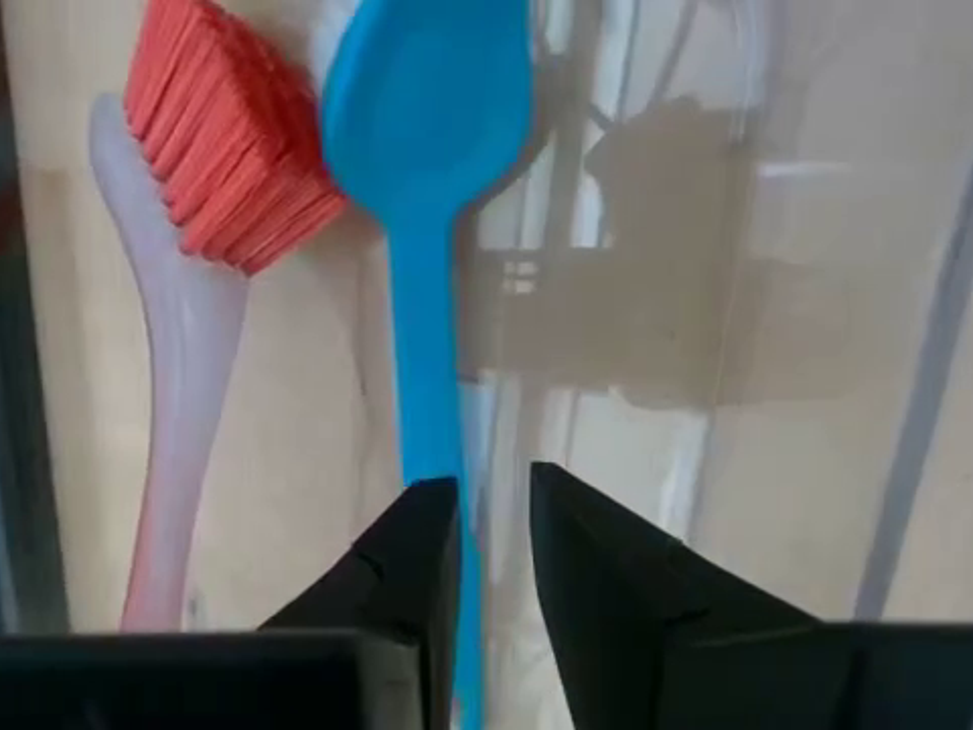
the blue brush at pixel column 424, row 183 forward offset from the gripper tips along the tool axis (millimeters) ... 38
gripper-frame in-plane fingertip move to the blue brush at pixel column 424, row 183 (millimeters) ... left 10, up 46
